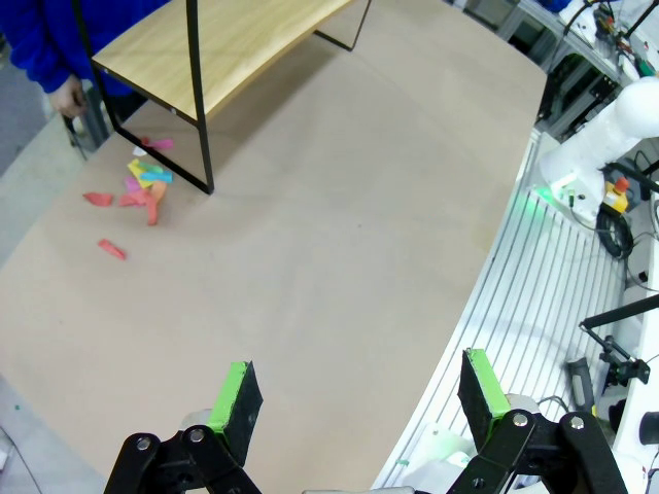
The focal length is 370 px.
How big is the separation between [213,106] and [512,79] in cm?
72.1

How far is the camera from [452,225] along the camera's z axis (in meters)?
0.568

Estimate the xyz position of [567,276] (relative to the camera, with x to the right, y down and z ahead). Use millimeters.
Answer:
(562, 56, 775)

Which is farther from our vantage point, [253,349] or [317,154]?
[317,154]

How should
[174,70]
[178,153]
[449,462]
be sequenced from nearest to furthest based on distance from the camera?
[174,70], [178,153], [449,462]

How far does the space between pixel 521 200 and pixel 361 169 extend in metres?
0.472

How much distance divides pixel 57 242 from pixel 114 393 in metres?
0.227

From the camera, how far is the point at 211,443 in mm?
91

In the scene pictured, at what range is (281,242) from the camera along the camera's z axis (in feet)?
1.642

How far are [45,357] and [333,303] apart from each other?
1.319ft

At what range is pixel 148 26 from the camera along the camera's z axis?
38.3 cm

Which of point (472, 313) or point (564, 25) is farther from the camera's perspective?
point (564, 25)

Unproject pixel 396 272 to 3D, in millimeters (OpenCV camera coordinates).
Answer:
(89, 27, 522)

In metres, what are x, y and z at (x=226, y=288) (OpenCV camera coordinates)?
(-0.137, 0.046, 0.464)

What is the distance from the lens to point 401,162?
1.923ft

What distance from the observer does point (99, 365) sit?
394mm

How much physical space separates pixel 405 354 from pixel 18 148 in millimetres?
1874

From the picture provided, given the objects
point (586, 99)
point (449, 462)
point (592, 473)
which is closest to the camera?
point (592, 473)

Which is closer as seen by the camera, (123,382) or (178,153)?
(123,382)

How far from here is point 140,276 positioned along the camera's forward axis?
44.3 centimetres

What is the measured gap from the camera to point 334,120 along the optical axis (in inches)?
23.08

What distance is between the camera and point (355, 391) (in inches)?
17.97

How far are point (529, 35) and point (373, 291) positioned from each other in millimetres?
2856
